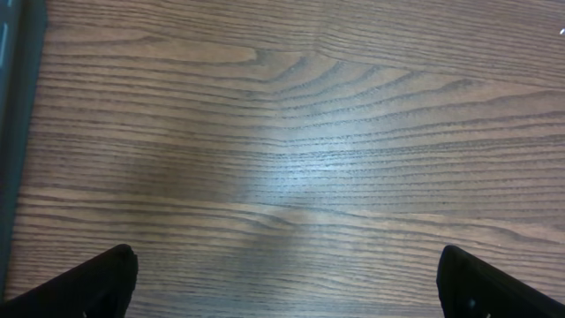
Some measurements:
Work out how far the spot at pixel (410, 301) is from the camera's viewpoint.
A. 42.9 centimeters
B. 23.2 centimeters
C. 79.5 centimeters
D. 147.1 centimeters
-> B.
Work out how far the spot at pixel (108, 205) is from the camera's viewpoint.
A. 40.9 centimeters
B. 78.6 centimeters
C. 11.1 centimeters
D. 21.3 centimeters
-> D.
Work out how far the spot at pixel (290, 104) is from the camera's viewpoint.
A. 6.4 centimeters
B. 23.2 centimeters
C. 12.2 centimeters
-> B.
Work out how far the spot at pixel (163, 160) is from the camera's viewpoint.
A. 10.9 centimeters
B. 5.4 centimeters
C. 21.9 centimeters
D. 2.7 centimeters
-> C.
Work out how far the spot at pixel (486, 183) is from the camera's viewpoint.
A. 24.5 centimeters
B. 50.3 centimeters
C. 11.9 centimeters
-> A.
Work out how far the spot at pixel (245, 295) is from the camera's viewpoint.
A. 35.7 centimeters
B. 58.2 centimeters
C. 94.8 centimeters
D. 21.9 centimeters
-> D.
